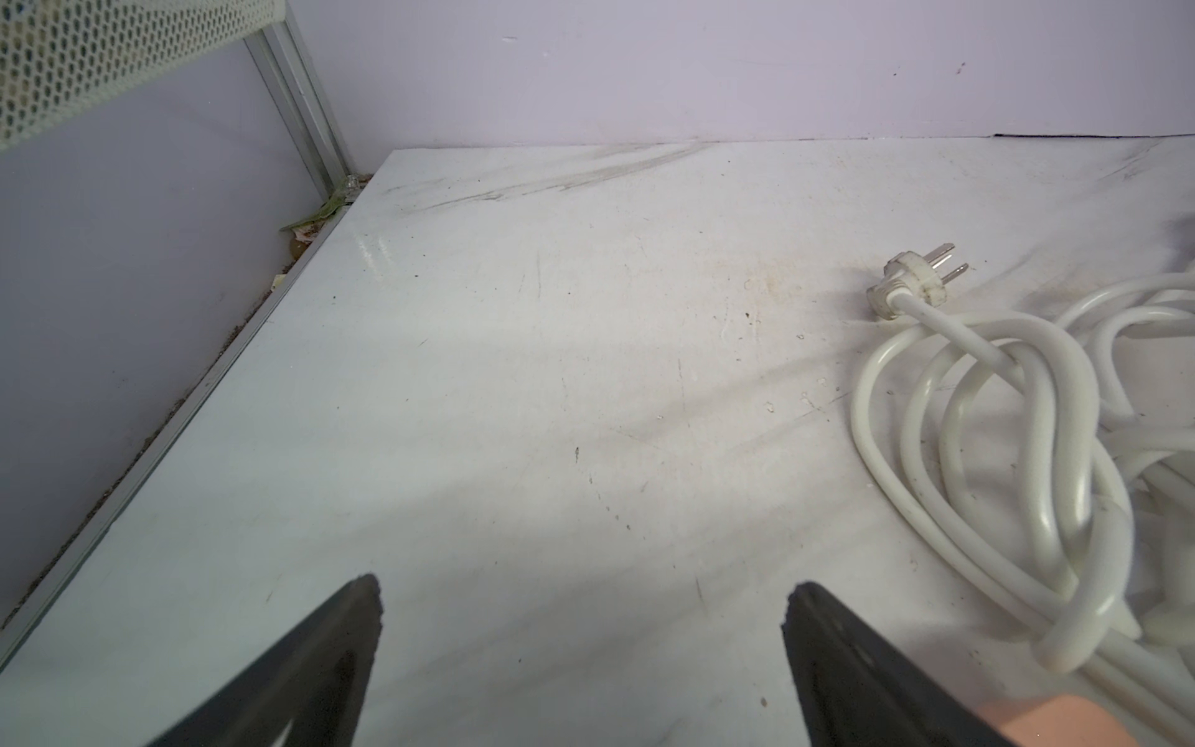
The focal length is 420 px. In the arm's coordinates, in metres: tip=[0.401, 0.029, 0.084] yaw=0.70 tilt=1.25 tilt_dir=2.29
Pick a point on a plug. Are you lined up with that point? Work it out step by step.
Plug: pixel (910, 271)
Spot straight below the gripper: (599, 672)
Offset right in the image ≈ 0.168 m
Offset up in the image ≈ 0.157 m
Image right, in the arm's axes = (cos(yaw), sin(yaw)) = (cos(0.70), sin(0.70)) = (0.765, 0.644)
Image up, in the arm's axes = (-sin(yaw), cos(yaw)) = (-0.644, 0.765)
Move = offset right × image right + offset up × image up = 0.168 × (0.765, 0.644) + 0.157 × (-0.644, 0.765) = (0.027, 0.228) m
New position = tip + move = (0.401, 0.029) + (0.027, 0.228) = (0.428, 0.257) m
Length of the move = √(0.027² + 0.228²) = 0.230 m
Lined up (within 0.02 m)? 0.230 ≥ 0.02, so no
